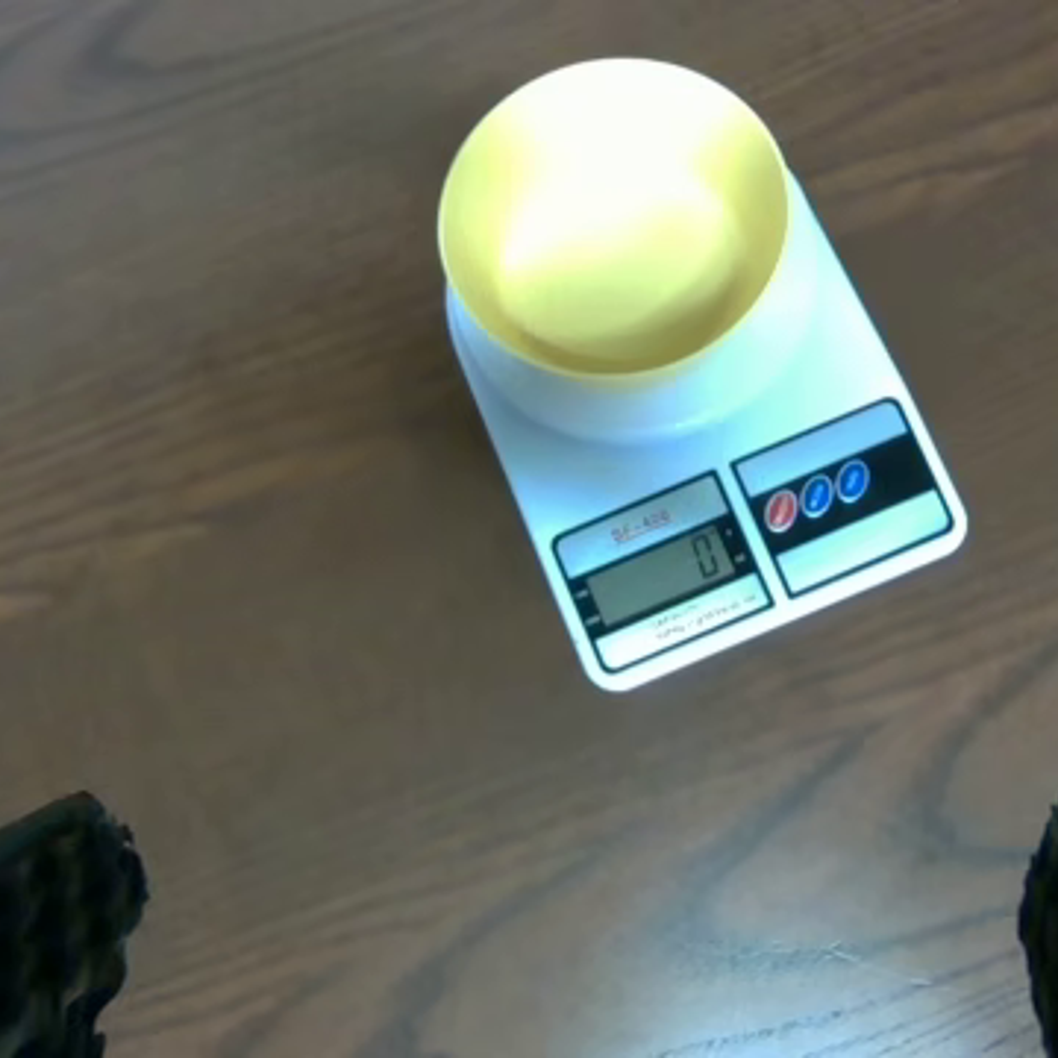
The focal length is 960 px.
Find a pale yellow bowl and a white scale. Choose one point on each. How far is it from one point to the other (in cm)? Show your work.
Pale yellow bowl: pixel (618, 186), depth ≈ 36.4 cm
White scale: pixel (715, 527), depth ≈ 35.5 cm
Offset across the image ≈ 13.5 cm
Depth offset = 36.4 - 35.5 = 0.9 cm
Straight-line distance = √(offset across the image² + depth offset²) = √(13.5² + 0.9²) = 13.5 cm
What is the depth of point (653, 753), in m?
0.36
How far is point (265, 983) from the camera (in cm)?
35.1
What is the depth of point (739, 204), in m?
0.35
